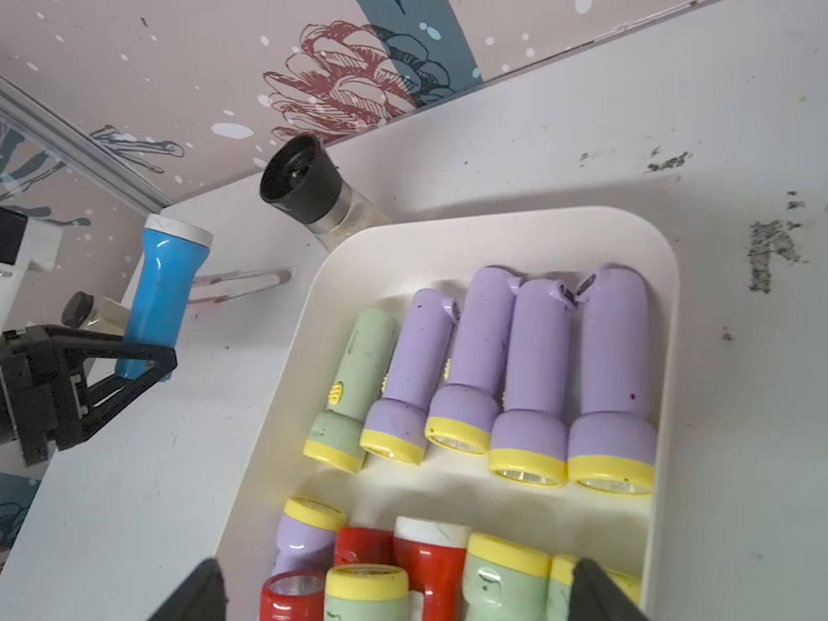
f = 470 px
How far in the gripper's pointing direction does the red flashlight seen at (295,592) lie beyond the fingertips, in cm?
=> 12.5cm
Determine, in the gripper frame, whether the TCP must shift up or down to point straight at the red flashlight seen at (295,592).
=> Down
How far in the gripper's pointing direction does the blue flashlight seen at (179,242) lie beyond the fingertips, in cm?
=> 27.2cm
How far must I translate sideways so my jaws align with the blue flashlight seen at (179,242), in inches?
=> Left by 6.5in
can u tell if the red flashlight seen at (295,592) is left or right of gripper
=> Left
